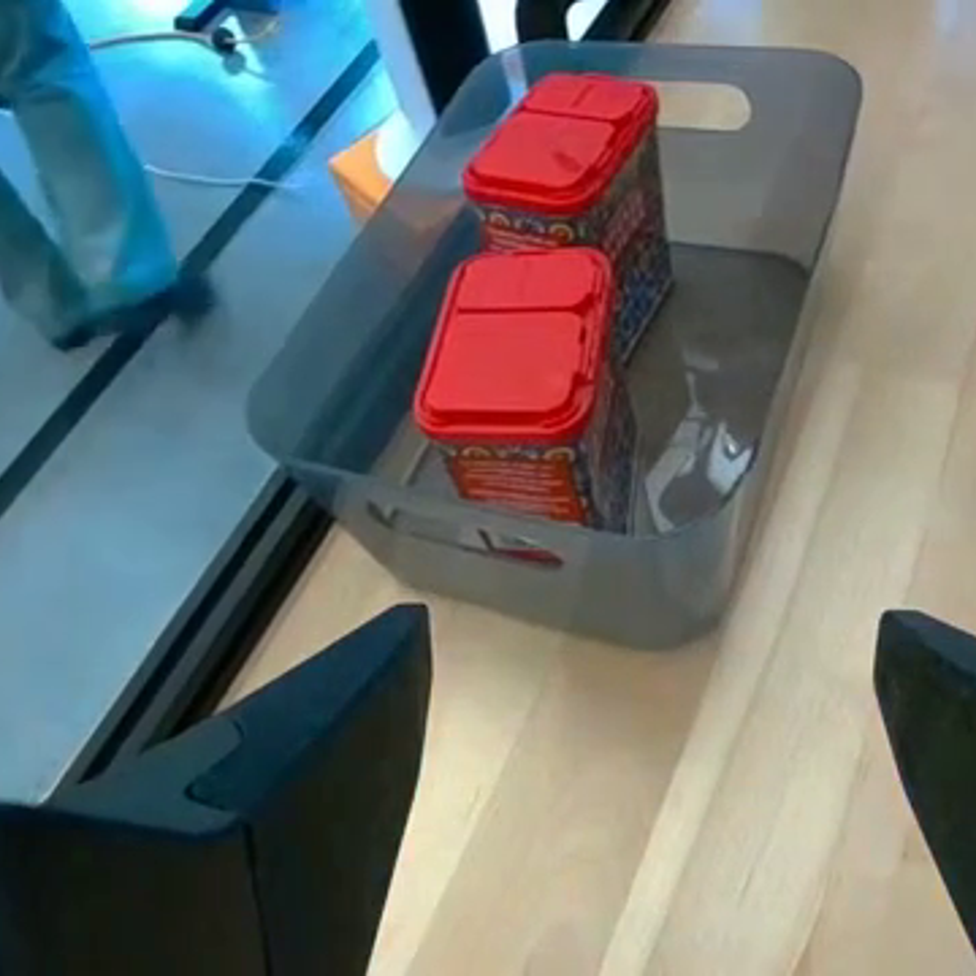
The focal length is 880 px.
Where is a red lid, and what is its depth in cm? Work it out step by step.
Location: (524, 323)
Endpoints: (435, 340), (606, 349)
Apparent size = √((606 - 435)² + (349 - 340)²) = 171 px
Physical size ≈ 4.7 cm
Depth = focal length · physical size / apparent size = 880 · 4.7 / 171 = 24.2 cm
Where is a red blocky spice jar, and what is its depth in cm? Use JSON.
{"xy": [559, 180], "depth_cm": 26.8}
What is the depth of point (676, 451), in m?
0.314
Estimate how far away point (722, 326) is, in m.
0.340
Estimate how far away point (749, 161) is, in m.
0.327
